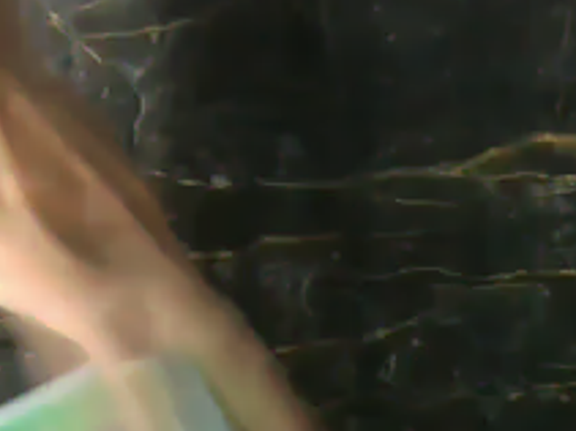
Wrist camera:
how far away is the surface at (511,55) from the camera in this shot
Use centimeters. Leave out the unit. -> 42.7
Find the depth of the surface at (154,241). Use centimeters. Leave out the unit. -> 31.6
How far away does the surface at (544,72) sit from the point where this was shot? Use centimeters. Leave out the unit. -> 42.6
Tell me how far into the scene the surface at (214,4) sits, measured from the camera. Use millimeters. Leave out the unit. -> 433
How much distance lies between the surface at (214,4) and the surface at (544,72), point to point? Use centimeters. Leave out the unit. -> 11.6
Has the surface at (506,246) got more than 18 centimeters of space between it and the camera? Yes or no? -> Yes.
